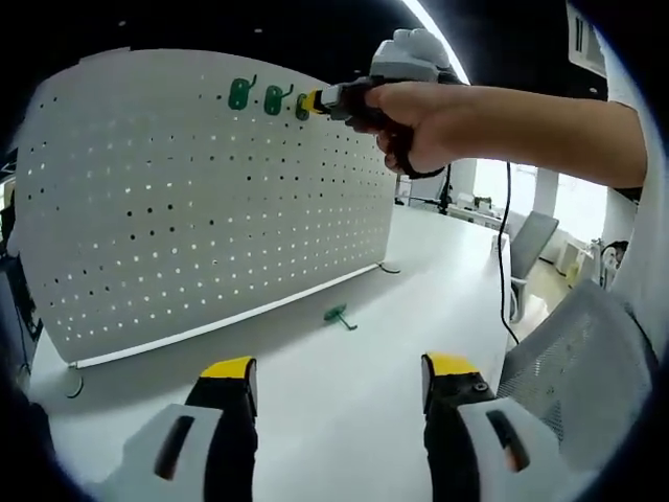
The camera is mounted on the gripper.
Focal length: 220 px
Input: For the white table at (418,272) and the spot at (316,101), which is farther from the camera? Tell me briefly.
Output: I'd go with the white table at (418,272).
Input: Quick sanity check: the spare green hook at (338,315) more than 70 centimetres out from the camera? (yes/no)
Output: No
Input: is the spot at (364,258) further away than 80 centimetres from cam
(yes/no)
Output: No
Input: how much farther is the spot at (236,327) compared to the spot at (186,149)
In cm, please. Tell me briefly.
Output: Around 10.9 centimetres deeper.
Input: how far the spare green hook at (338,315) from the spot at (364,258)
In cm, please. Tell me briefly.
Output: Around 19.8 centimetres, point to point.
